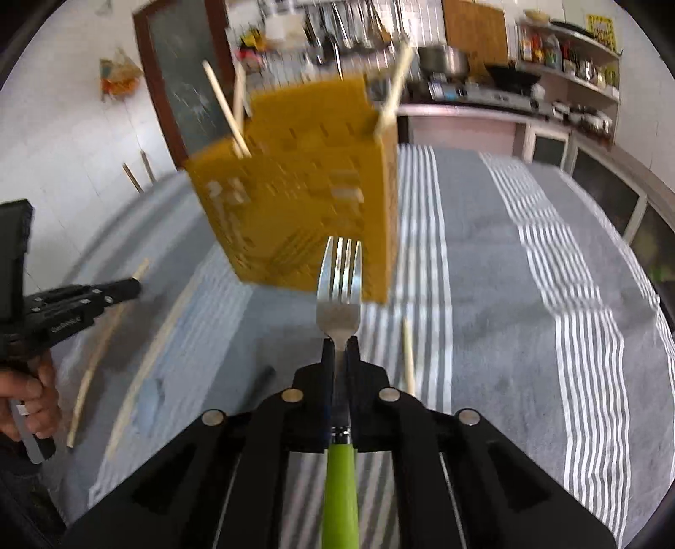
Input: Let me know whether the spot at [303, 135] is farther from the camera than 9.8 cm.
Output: Yes
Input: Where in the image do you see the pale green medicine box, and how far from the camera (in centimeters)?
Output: The camera can't see the pale green medicine box from here.
